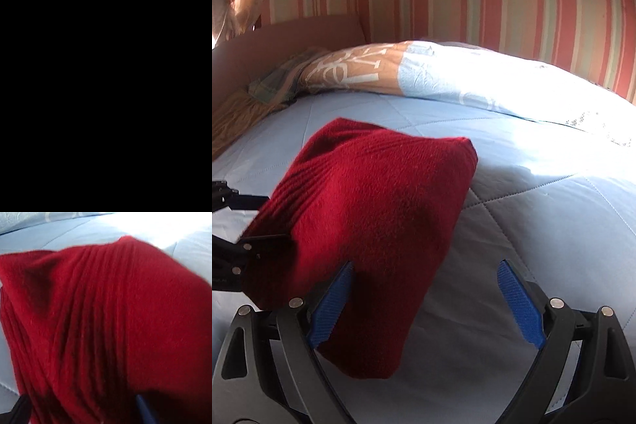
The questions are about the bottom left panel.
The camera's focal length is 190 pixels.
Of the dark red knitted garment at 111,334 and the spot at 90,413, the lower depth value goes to the spot at 90,413.
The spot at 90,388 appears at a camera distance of 103 millimeters.
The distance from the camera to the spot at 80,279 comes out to 147 millimeters.
